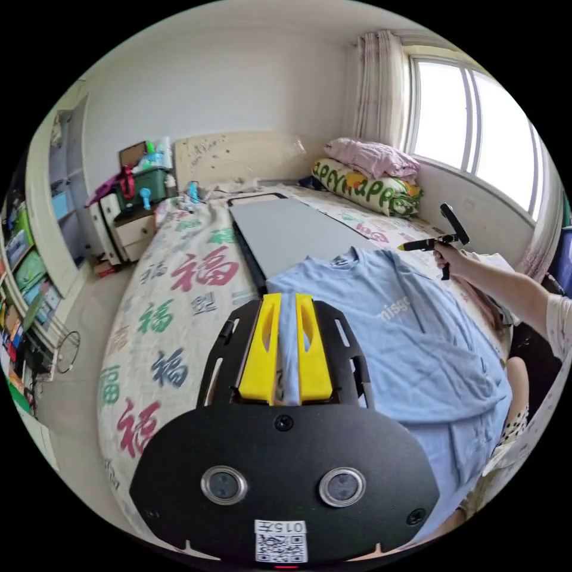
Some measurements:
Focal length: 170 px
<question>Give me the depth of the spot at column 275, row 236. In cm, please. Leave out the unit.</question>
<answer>74</answer>
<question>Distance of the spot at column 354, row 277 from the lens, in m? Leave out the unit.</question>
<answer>0.53</answer>
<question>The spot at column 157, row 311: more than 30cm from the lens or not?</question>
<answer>yes</answer>
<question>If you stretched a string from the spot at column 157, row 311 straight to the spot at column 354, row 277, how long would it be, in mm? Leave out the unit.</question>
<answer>646</answer>
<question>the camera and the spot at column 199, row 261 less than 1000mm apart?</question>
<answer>yes</answer>
